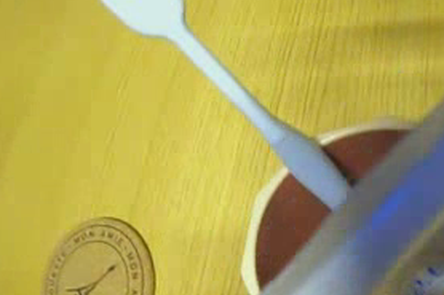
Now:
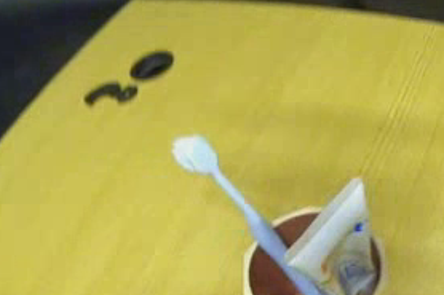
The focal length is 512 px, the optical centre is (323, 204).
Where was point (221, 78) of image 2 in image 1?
[18, 43]
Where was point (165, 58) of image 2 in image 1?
out of view
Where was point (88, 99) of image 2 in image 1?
out of view
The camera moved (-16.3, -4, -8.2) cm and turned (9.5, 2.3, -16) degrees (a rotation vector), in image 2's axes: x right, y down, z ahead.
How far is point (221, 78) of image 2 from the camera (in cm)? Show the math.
In image 1: (18, 43)
Lens distortion: too large to triangulate
Depth ≈ 52.1 cm
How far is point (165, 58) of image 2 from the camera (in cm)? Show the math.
In image 1: out of view, so can't triangulate
Depth ≈ 56.0 cm
